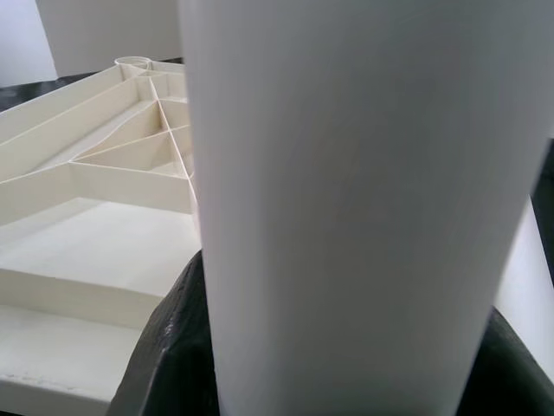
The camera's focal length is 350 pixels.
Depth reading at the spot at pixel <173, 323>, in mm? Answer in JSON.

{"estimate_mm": 60}

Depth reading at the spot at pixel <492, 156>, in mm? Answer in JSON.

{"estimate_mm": 46}

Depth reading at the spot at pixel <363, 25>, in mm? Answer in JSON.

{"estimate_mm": 41}

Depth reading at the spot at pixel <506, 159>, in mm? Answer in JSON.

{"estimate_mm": 47}

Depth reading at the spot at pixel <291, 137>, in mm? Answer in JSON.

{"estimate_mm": 47}

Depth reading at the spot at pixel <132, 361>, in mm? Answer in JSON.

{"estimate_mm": 58}

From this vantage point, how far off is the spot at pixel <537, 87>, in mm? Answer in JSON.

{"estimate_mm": 43}

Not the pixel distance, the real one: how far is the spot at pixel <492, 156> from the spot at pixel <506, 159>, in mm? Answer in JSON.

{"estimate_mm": 2}

